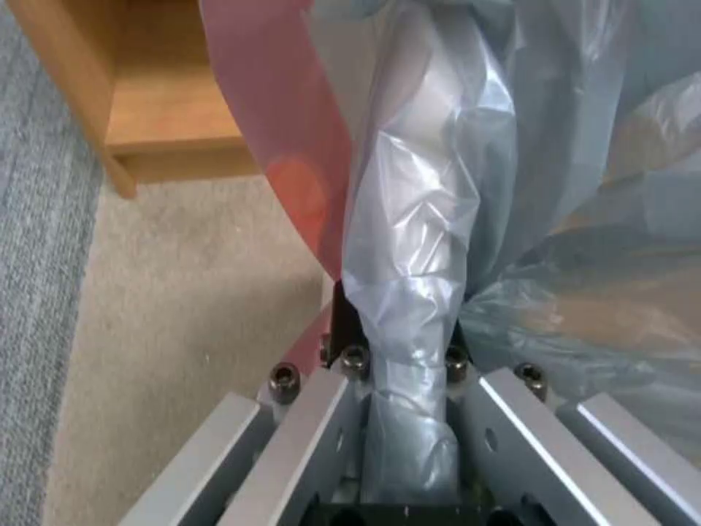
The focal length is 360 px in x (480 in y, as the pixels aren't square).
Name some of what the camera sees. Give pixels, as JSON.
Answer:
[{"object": "bag", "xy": [420, 241]}]

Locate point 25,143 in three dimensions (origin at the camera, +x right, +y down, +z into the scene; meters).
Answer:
(-0.416, -0.114, 0.451)

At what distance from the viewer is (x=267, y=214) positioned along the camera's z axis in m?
0.441

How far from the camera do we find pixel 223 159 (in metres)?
0.431

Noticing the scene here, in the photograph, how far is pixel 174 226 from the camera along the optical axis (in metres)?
0.425

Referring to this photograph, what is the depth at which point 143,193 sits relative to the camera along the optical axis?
0.437 m

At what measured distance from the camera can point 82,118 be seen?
1.153ft

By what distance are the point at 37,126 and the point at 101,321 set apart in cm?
24.3

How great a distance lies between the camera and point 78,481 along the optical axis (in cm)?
32.7

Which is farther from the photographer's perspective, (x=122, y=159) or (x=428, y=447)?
(x=122, y=159)

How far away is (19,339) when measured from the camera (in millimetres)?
368

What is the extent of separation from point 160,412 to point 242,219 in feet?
0.597

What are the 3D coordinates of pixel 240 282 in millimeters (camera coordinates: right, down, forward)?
(-126, 17, 408)

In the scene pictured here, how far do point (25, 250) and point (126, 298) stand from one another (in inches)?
5.12

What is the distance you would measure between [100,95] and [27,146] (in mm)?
165

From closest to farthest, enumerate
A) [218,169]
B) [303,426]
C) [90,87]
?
[303,426] → [90,87] → [218,169]

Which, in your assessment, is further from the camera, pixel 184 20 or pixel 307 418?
pixel 184 20

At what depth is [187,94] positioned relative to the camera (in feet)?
1.352
